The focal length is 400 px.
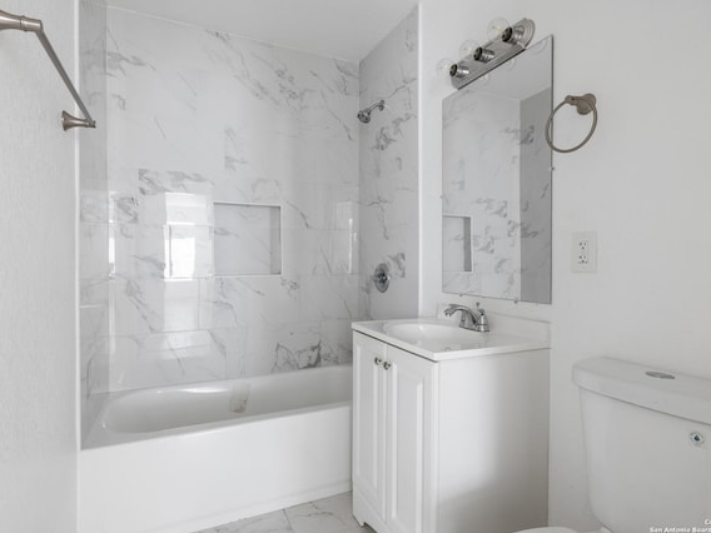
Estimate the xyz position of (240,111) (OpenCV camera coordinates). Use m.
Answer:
(-0.72, -0.97, 2.50)

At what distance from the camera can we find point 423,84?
7.00ft

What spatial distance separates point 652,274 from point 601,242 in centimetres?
18

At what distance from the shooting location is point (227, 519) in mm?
1795

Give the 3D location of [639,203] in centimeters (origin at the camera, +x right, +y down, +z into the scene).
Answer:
(81, -18, 114)

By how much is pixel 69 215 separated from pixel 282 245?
1287 mm

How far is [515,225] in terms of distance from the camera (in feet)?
5.19

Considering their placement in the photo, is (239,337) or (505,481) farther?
(239,337)

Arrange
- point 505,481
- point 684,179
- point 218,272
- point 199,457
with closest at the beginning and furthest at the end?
point 684,179, point 505,481, point 199,457, point 218,272

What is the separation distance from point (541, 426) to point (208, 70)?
256 cm

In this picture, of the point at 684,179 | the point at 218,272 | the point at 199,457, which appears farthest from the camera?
the point at 218,272

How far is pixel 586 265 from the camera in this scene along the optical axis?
1280mm

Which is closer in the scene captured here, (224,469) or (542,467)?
(542,467)

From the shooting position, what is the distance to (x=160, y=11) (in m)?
2.24

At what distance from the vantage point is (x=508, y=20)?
158 cm

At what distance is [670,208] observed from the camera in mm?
1059

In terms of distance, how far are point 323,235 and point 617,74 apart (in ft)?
6.20

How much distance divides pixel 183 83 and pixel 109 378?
1.75 m

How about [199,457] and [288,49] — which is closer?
[199,457]

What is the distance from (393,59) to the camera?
2386 mm

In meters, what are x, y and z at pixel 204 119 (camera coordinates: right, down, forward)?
(-0.92, -0.89, 2.41)

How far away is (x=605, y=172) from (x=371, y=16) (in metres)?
1.69

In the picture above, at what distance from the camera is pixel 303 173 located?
268cm
